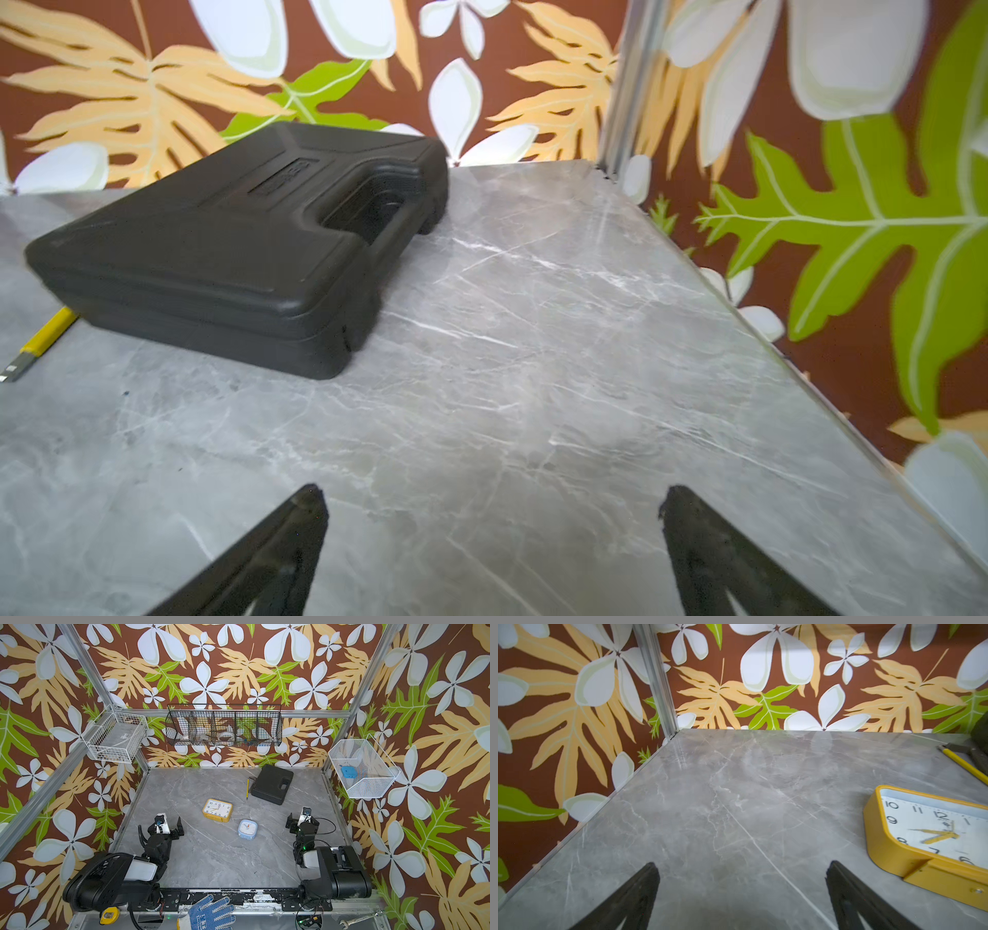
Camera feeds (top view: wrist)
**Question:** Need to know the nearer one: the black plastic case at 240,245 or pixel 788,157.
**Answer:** the black plastic case at 240,245

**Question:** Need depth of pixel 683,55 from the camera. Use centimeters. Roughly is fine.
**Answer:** The depth is 38 cm.

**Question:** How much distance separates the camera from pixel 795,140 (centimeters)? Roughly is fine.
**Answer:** 27 cm.

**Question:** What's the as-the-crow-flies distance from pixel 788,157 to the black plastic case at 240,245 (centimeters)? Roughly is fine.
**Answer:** Best guess: 40 cm.

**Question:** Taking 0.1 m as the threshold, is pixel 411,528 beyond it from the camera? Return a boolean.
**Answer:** true

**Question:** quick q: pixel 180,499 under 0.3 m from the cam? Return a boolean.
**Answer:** true

